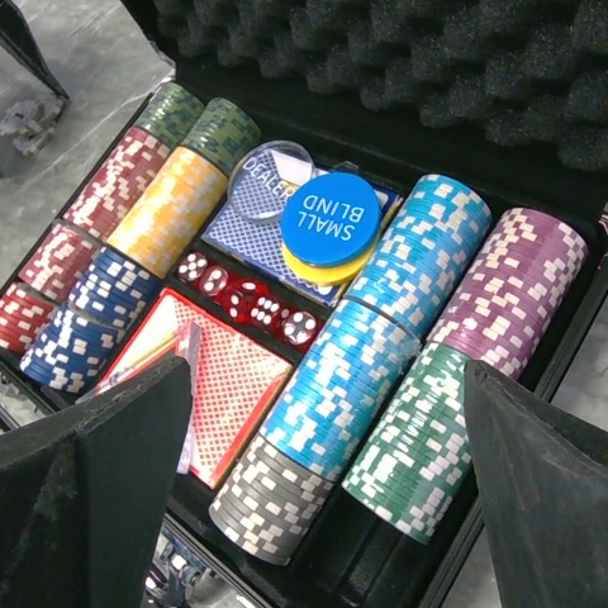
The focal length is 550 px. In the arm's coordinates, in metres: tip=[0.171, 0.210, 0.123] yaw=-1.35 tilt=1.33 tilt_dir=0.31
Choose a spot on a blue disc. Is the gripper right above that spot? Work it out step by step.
Blue disc: pixel (329, 222)
Spot straight below the gripper: (392, 425)
Offset right in the image ≈ -0.029 m
Offset up in the image ≈ 0.099 m
Image right, in the arm's axes = (cos(yaw), sin(yaw)) = (cos(-1.35), sin(-1.35)) = (0.219, -0.976)
Image up, in the arm's axes = (-sin(yaw), cos(yaw)) = (0.976, 0.219)
Move = offset right × image right + offset up × image up = -0.029 × (0.219, -0.976) + 0.099 × (0.976, 0.219) = (0.090, 0.050) m
New position = tip + move = (0.171, 0.210) + (0.090, 0.050) = (0.261, 0.260) m
Distance to move = √(0.090² + 0.050²) = 0.103 m
Lined up (within 0.02 m)? 0.103 ≥ 0.02, so no
